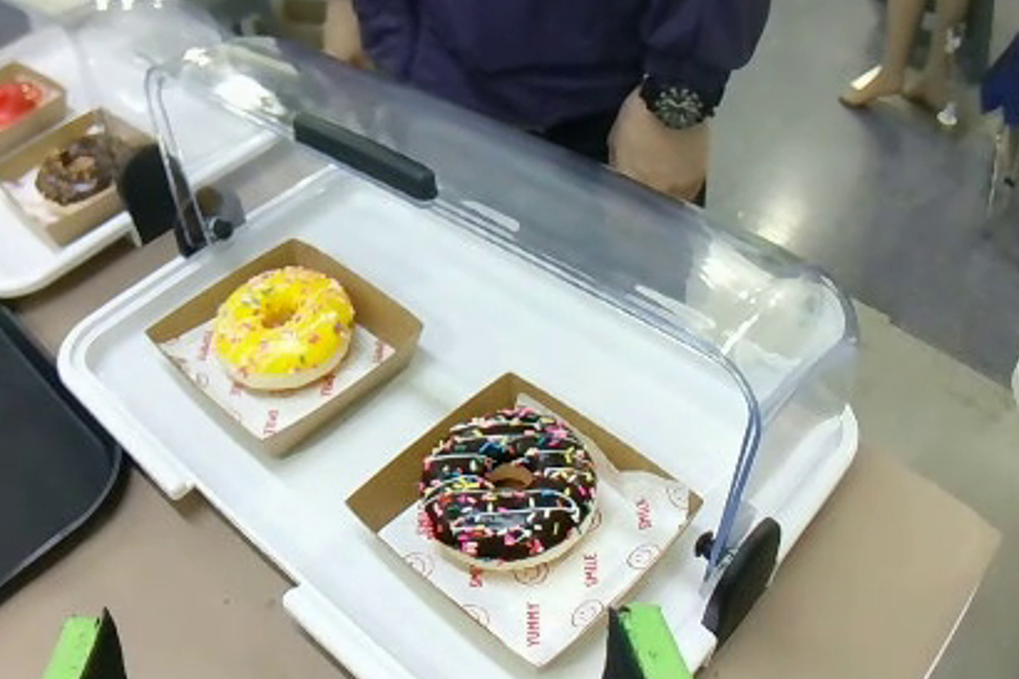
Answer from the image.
The estimated width of the yellow donut at x=284, y=329 is 9.0 centimeters.
When the square brown cardboard holder at x=383, y=317 and the sprinkled chocolate donut at x=510, y=478 are compared by camera distance, the farther is the square brown cardboard holder.
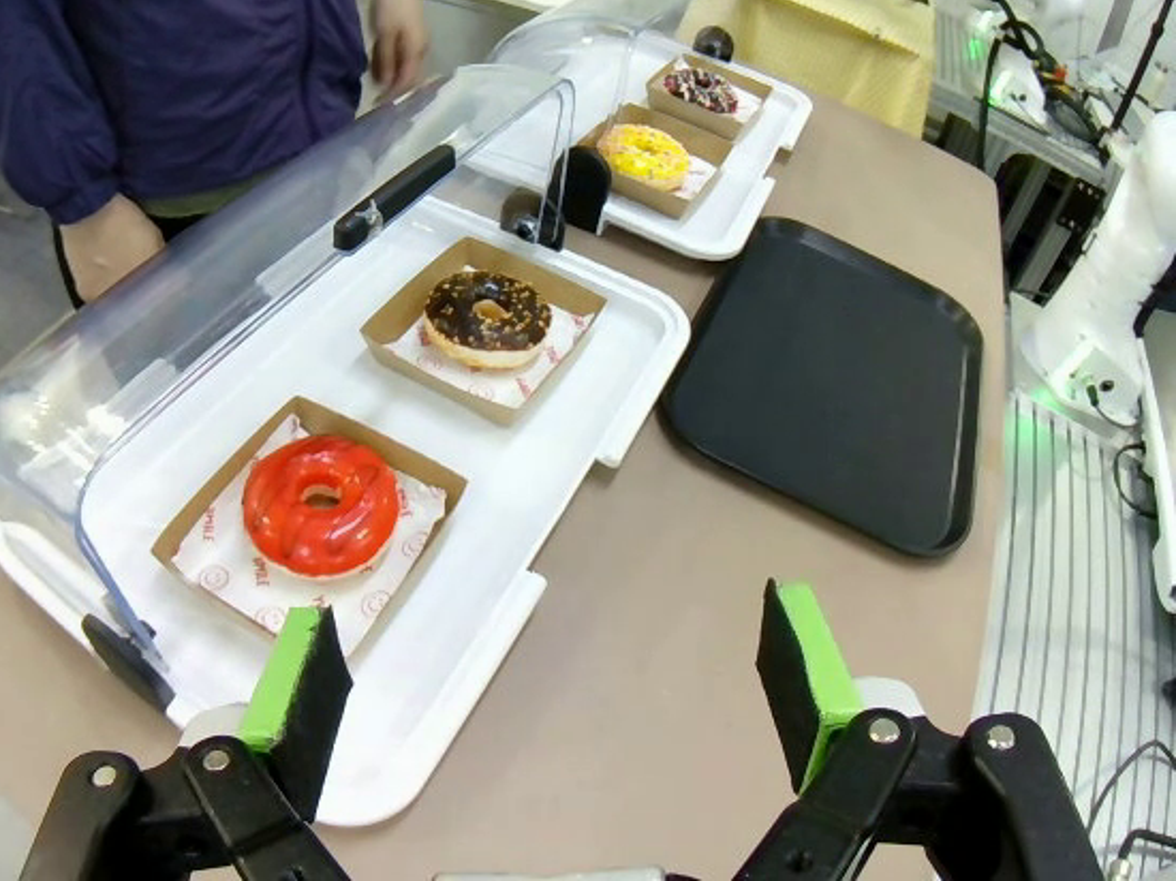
The estimated width of the chocolate-iced donut at x=484, y=319 is 9.0 centimeters.
When the square brown cardboard holder at x=390, y=323 and the red-iced donut at x=323, y=505 are compared by camera distance, the farther is the square brown cardboard holder.
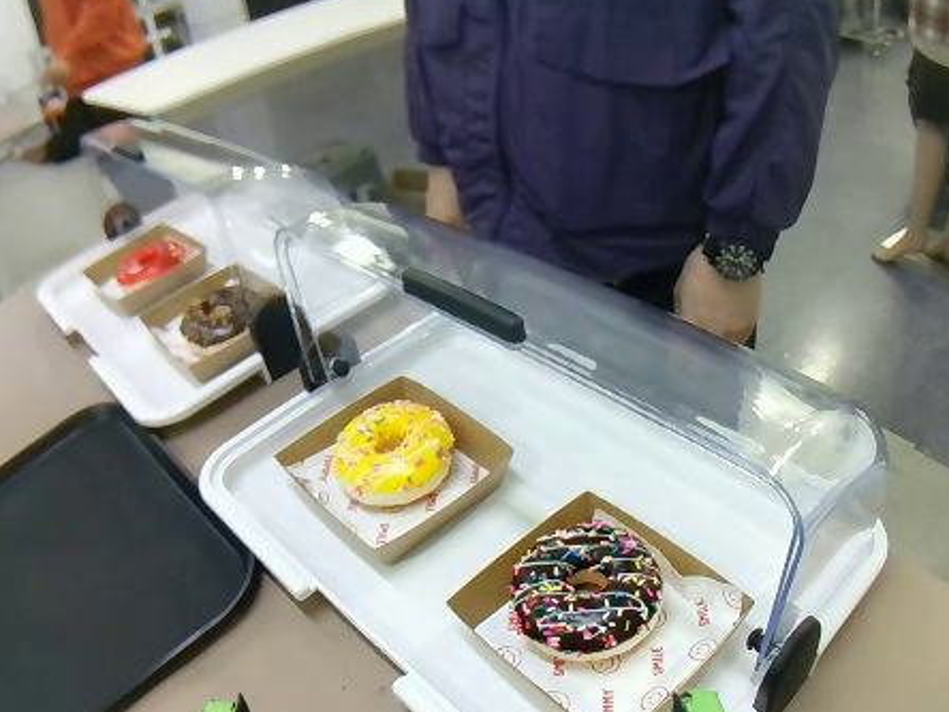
When the white paper liner at x=612, y=693 and the yellow donut at x=394, y=454 are compared by camera distance, the farther is the yellow donut.
